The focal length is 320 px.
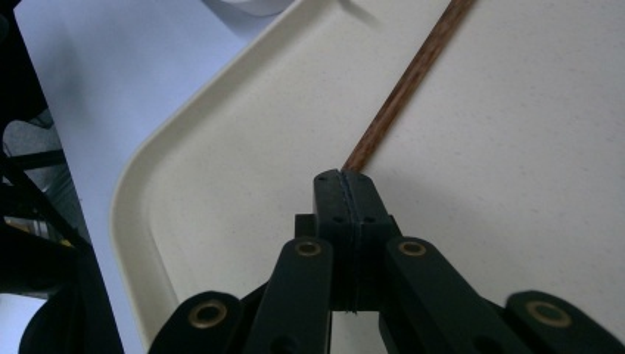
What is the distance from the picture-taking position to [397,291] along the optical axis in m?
0.062

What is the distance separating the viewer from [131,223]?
0.140 metres

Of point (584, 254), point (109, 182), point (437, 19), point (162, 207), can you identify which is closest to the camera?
point (584, 254)

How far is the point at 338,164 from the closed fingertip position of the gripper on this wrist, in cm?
1.4

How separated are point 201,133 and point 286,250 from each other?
0.328 ft

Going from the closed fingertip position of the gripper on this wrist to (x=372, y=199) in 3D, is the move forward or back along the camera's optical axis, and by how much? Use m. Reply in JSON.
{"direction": "back", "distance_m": 0.032}

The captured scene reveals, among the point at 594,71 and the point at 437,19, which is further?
the point at 437,19

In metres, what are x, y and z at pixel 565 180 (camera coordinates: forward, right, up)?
(0.093, 0.074, -0.001)

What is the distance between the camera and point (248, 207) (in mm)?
129

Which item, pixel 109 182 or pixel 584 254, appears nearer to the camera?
pixel 584 254

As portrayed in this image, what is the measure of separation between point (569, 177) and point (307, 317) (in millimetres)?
90

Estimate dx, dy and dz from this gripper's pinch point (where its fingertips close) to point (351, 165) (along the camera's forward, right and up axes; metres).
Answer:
(0.005, 0.006, 0.010)

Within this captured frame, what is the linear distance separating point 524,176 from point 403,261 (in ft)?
0.200

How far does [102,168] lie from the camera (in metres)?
0.170

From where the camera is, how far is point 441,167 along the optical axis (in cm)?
10.7

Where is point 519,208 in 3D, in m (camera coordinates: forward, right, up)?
(0.096, 0.062, -0.010)

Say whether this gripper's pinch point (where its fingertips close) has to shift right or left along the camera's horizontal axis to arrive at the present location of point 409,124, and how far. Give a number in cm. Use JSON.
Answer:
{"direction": "right", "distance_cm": 2.6}

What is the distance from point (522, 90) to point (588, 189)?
0.036m

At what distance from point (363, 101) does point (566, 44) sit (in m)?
0.067

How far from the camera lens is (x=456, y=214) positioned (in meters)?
0.101

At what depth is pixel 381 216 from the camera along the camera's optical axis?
74mm

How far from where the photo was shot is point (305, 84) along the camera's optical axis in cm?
13.5

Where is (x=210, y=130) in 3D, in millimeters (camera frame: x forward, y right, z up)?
(147, -47, 21)

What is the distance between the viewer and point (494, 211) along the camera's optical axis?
98 millimetres

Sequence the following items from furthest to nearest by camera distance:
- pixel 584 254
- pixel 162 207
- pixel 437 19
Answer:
pixel 162 207 > pixel 437 19 > pixel 584 254

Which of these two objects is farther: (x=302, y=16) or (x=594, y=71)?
(x=302, y=16)
